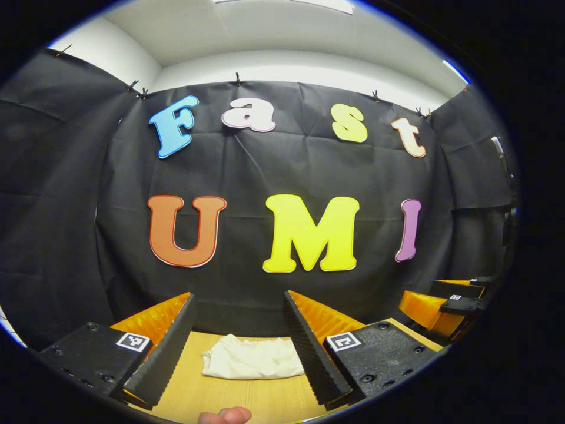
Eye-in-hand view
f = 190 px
How much greater is the camera distance to point (206,80) than to point (92,156) (centimeters)?
Answer:
21.7 cm
Report the depth value at point (97,298). Give it in centimeters.
Answer:
38.7 cm
Taking depth into account, what's the distance between point (229,178) and the black cloth wall at (251,176) (centimeters)?
Answer:
7.1 cm
Estimate the real-world distance between point (188,209) and point (157,241). Give it in centimeters.
Answer:
16.7 cm
